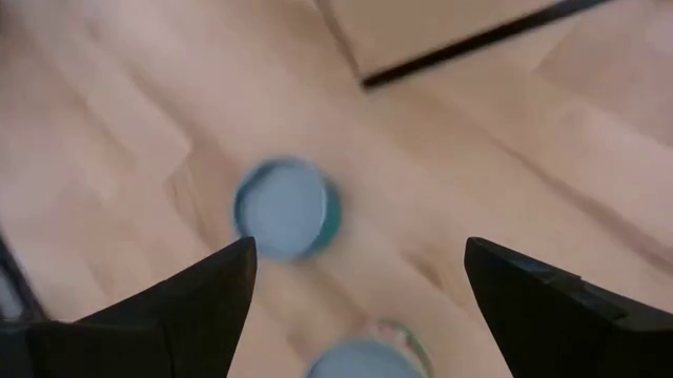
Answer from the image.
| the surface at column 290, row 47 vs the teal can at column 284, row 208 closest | the teal can at column 284, row 208 |
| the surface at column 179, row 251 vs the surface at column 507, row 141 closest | the surface at column 507, row 141 |
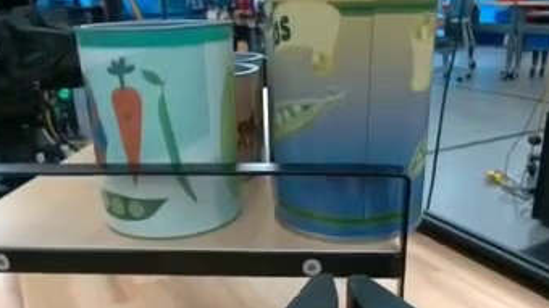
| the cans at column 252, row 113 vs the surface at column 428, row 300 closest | the cans at column 252, row 113 |
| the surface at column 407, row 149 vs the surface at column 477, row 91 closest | the surface at column 407, row 149 |
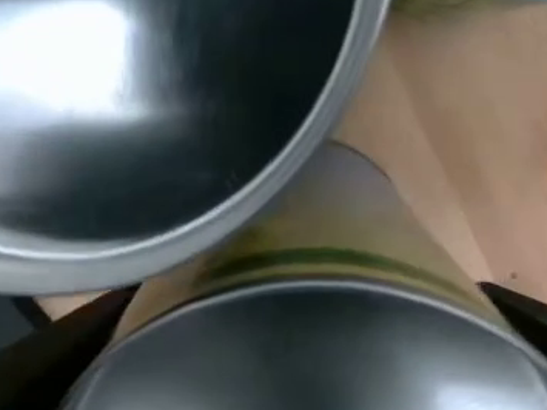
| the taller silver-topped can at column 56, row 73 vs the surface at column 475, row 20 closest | the taller silver-topped can at column 56, row 73 |
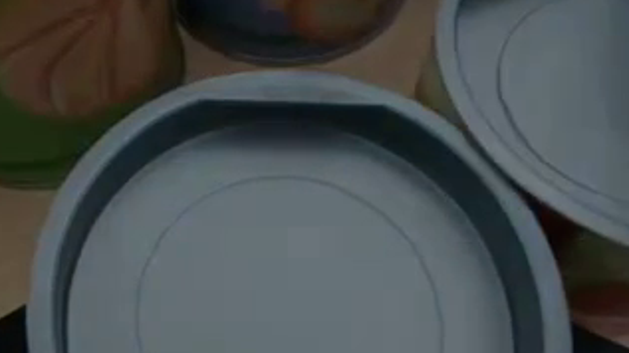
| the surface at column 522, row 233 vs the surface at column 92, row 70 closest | the surface at column 522, row 233 |
